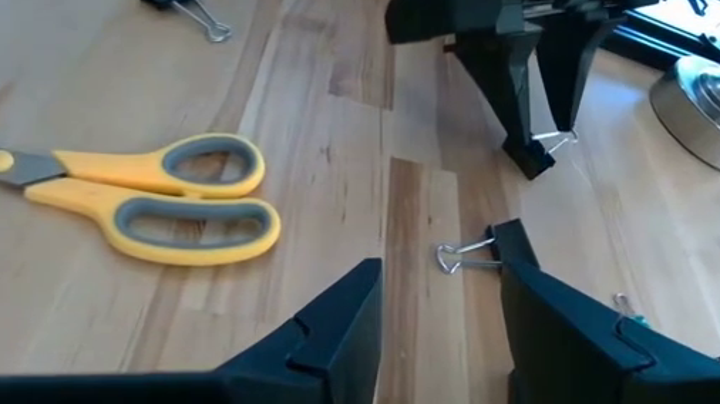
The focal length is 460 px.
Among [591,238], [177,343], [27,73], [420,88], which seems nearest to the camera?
[177,343]

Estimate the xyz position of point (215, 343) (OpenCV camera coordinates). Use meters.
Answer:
(-0.058, 0.057, 0.193)

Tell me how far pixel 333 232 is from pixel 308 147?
5.7 cm

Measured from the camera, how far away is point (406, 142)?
0.949ft

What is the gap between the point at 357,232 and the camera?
241 millimetres

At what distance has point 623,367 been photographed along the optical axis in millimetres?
57

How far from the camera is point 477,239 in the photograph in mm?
261

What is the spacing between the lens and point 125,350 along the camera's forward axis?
0.183 metres

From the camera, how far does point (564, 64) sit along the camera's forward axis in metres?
0.285

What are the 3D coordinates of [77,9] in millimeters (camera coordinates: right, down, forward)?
(-160, -110, 277)

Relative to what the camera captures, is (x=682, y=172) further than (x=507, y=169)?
Yes

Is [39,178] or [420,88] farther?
[420,88]

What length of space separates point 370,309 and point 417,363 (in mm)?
140

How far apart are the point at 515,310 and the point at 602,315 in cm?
2.3

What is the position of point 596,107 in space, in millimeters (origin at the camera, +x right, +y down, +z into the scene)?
(206, -82, 380)

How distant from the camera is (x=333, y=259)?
22.9 cm

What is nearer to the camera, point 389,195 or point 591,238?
point 389,195

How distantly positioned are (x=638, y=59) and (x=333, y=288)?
49.4 centimetres

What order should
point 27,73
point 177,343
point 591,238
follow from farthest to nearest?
point 591,238 > point 27,73 > point 177,343

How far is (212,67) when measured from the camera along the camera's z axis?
0.920 feet

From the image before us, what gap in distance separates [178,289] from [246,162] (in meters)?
0.072

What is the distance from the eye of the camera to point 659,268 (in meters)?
0.288

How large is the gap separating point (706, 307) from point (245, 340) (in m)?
0.286
